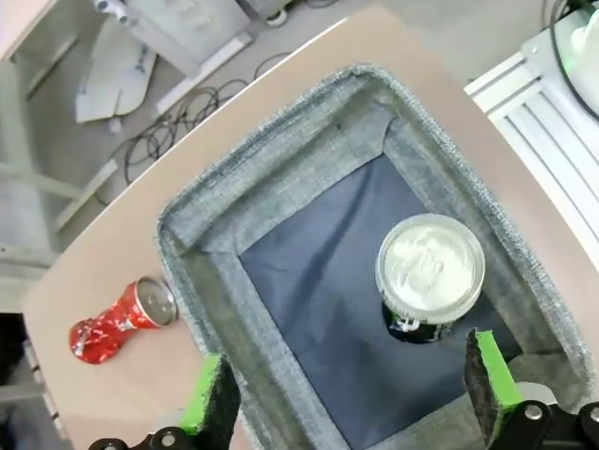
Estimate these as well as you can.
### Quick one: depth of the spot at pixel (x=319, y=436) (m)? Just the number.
0.316

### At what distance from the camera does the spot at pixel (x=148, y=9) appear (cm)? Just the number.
121.8

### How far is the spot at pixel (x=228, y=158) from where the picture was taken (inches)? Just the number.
12.4

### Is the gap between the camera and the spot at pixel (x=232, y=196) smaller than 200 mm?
no

